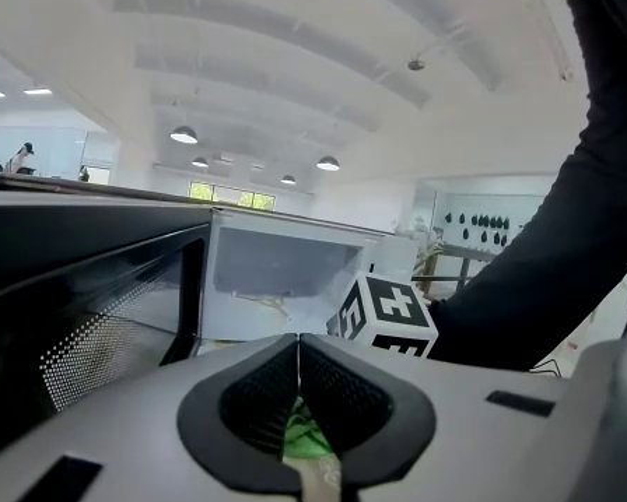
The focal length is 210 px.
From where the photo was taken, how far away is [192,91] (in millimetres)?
2963

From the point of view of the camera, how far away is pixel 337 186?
5.28m

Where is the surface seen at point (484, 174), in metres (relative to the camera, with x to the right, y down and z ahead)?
(2.465, -1.044, 2.486)

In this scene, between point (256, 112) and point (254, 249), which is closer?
point (254, 249)

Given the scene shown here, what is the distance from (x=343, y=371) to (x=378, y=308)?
0.295 ft

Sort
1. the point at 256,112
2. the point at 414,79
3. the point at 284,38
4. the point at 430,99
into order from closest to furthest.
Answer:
the point at 284,38, the point at 414,79, the point at 430,99, the point at 256,112

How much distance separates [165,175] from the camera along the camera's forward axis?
4.78m

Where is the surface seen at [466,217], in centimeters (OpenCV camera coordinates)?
(334.8, -67.8, 409.2)

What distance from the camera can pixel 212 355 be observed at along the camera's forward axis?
8.2cm

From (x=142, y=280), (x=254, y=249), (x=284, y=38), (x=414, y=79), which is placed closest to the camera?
(x=142, y=280)

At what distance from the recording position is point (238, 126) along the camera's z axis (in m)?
4.12

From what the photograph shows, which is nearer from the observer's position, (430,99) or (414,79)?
(414,79)

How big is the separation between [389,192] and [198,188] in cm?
490.9

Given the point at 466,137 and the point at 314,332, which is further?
the point at 466,137

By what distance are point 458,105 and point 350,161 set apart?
265.1 centimetres

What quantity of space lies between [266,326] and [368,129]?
183.27 inches

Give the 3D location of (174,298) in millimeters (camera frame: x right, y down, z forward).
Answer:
(-167, 60, 225)

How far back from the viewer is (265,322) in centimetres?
41.0

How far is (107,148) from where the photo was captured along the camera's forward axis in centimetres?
271.9

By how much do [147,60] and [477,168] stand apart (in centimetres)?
546.2

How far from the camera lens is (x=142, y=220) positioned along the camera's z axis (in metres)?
0.10

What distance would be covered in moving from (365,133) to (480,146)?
2386mm

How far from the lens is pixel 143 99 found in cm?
275.3
